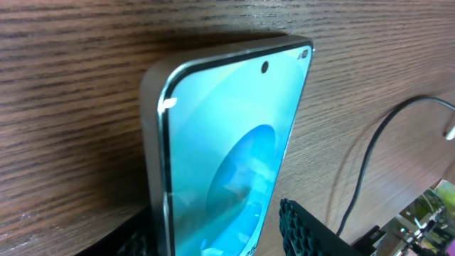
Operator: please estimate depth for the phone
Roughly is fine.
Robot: 6 cm
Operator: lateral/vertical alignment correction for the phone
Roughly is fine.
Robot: 0 cm to the left, 5 cm up
